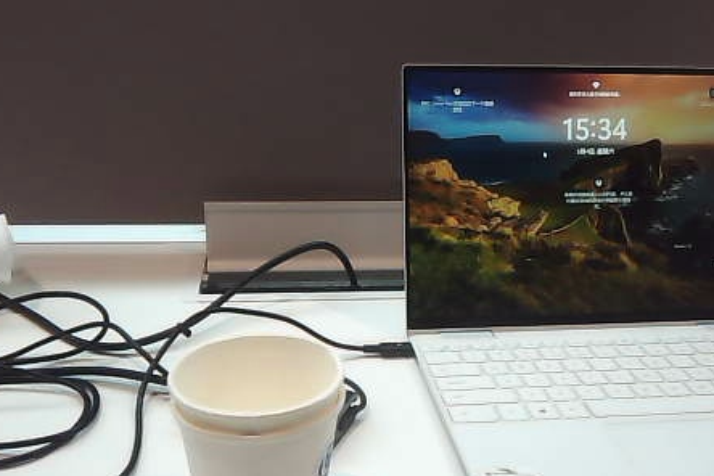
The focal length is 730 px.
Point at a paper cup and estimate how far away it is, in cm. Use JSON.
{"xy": [259, 460], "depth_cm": 28.7}
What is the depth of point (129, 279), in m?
0.647
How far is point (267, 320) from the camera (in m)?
0.574
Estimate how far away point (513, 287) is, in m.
0.556
